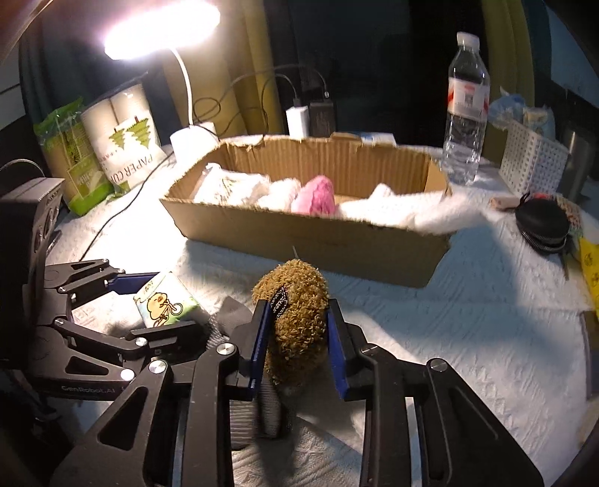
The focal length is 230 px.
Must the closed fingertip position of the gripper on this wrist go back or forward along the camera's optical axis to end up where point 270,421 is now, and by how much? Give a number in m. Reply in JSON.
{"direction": "back", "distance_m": 0.031}

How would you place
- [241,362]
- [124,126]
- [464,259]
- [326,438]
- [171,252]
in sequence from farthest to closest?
[124,126] > [171,252] > [464,259] > [326,438] > [241,362]

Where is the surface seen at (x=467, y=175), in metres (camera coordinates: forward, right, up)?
(0.256, 0.248, 0.101)

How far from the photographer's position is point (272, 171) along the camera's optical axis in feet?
0.922

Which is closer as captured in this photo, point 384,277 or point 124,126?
point 384,277

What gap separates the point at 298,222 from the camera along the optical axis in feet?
0.499

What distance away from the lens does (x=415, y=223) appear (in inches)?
4.93

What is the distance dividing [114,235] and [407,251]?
0.386 meters

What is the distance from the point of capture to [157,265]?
0.226 metres

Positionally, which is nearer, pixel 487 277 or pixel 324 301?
pixel 324 301

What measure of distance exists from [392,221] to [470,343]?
4.50 inches

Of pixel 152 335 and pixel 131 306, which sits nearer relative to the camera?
pixel 152 335

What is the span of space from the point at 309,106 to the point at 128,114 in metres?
0.340

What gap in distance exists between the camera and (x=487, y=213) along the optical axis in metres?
0.218

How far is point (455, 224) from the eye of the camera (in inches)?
4.22

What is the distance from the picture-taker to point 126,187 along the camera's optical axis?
1.218ft

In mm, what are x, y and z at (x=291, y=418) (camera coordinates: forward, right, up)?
(113, -3, -107)

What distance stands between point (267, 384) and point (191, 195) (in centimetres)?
21.6

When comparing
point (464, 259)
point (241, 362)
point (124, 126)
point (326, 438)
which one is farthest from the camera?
point (124, 126)

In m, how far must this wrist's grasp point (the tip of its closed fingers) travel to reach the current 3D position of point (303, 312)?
0.022

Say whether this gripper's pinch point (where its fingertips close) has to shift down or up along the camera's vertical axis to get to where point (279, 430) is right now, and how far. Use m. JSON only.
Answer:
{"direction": "down", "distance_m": 0.074}

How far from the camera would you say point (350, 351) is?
0.076 metres

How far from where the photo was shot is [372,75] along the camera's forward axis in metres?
0.585

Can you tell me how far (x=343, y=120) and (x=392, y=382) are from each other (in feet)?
2.744

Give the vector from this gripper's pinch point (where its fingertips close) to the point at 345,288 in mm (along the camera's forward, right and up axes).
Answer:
(53, 39, 1)

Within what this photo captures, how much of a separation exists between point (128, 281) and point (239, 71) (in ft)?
1.819

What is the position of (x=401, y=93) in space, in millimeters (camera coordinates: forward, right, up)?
(606, 361, 519)
